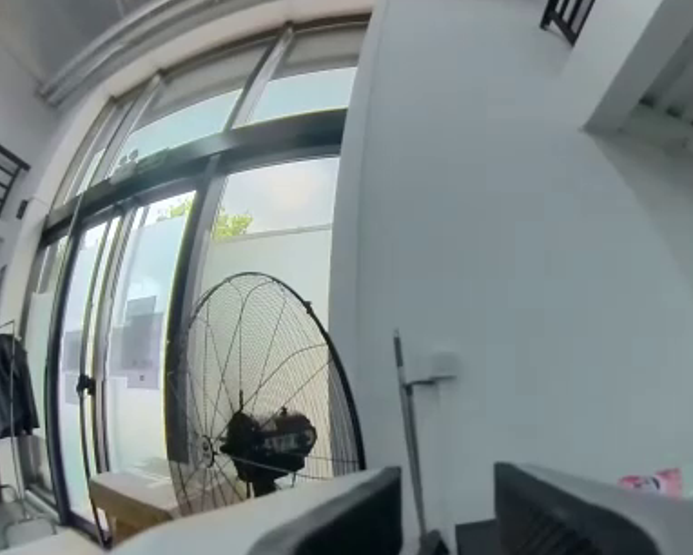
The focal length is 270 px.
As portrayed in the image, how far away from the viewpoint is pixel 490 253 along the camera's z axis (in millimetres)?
861

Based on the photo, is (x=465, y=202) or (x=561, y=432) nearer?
(x=561, y=432)

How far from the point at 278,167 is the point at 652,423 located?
7.317 ft

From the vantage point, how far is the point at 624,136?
0.913 meters

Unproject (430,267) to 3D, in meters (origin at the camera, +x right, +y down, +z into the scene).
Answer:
(0.276, -0.039, 0.894)

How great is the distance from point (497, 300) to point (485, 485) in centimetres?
61.4

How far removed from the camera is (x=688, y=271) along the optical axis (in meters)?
0.615

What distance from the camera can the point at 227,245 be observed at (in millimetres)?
1569

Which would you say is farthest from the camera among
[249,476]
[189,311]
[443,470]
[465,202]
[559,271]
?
[189,311]

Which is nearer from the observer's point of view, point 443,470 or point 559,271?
point 443,470

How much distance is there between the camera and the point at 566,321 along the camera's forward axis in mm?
711

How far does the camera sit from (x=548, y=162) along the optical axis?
36.97 inches

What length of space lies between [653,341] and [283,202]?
187.3 cm

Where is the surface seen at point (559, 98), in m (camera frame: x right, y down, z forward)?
(0.997, -1.013, 1.065)

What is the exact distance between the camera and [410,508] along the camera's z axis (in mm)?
611

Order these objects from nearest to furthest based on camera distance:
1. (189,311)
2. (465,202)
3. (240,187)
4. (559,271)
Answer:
(559,271), (465,202), (189,311), (240,187)

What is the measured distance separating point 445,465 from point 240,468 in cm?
57.4

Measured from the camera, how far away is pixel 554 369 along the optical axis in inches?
26.43

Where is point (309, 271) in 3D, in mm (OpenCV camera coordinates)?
(-178, -31, 1370)

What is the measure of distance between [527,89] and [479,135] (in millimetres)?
499

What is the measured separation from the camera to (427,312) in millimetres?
844

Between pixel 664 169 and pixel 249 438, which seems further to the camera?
pixel 664 169

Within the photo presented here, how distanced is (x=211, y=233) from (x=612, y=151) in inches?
84.31
